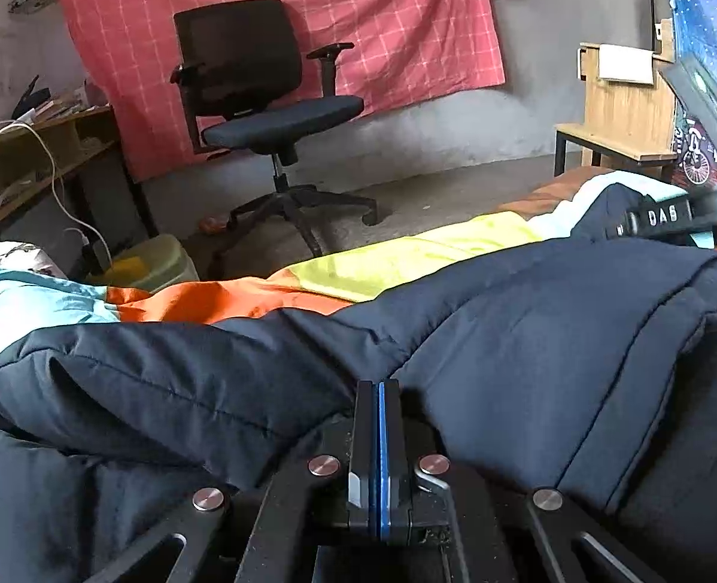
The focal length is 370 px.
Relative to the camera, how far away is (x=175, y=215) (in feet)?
4.828

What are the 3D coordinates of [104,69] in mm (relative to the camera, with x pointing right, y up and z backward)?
(-977, 847, -952)

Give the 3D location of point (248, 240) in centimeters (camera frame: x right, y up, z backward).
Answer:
(-44.4, 20.3, -142.3)

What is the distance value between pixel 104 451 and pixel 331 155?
163.2 centimetres

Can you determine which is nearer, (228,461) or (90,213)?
(228,461)

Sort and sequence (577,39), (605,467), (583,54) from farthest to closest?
(577,39) → (583,54) → (605,467)

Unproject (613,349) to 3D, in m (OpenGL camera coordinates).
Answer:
(0.067, -0.015, -0.079)

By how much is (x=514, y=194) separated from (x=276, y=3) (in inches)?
51.35

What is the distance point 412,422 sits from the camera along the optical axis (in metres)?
0.101

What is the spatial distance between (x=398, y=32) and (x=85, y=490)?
5.809 ft

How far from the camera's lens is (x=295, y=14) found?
1160 millimetres

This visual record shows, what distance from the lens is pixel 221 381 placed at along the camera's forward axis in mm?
123

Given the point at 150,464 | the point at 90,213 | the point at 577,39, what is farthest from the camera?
the point at 577,39

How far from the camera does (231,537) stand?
62 mm

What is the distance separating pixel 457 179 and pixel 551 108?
83.4 centimetres

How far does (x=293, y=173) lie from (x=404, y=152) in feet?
1.790

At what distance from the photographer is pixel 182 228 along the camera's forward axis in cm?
151.5

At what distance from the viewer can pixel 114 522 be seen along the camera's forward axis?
0.284 ft

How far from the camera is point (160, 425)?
4.40 inches

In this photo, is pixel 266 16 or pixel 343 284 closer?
pixel 343 284

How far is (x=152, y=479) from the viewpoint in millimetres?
102

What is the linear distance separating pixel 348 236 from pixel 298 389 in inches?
49.51

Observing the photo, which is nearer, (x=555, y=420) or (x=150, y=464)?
(x=555, y=420)
